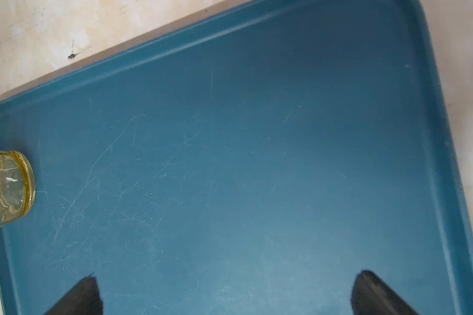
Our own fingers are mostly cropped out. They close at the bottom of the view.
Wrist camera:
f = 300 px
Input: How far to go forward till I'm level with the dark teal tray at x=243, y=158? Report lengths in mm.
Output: 99
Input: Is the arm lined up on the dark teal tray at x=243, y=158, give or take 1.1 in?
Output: Yes.
